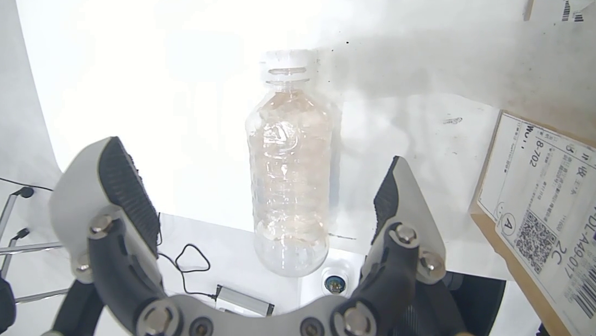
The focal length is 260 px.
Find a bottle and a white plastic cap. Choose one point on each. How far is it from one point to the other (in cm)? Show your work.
Bottle: at (289, 128), depth ≈ 19.1 cm
White plastic cap: at (284, 71), depth ≈ 17.8 cm
Gap across the image ≈ 3.8 cm
Depth gap = 19.1 − 17.8 = 1.3 cm
Straight-line distance = √(gap across the image² + depth gap²) = √(3.8² + 1.3²) = 4.0 cm
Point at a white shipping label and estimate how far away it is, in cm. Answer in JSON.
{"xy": [544, 186], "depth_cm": 14.8}
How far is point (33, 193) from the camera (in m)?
1.399
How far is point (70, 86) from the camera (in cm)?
28.3
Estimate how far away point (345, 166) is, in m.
0.235
